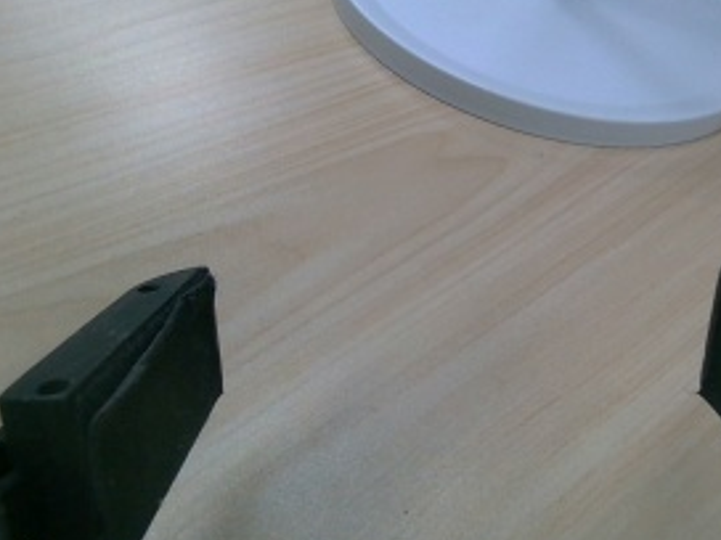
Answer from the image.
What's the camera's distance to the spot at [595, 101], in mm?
208 millimeters
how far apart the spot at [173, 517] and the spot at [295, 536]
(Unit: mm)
26 millimeters
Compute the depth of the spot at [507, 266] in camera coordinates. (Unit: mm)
174 millimeters
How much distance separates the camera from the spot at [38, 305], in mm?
155 millimeters
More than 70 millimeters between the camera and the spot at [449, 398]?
yep
